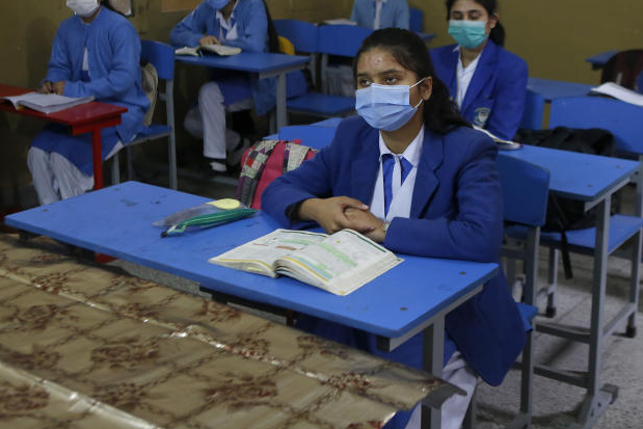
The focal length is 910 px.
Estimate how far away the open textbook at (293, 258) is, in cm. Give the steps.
Edge pixels: (210, 261), (400, 259)
True span: about 39.7 cm
Span in the image = sqrt((400 - 210)^2 + (261 - 259)^2) = 190 px
Distance = focal length * true span / span in the image = 910 * 39.7 / 190 = 190.1 cm
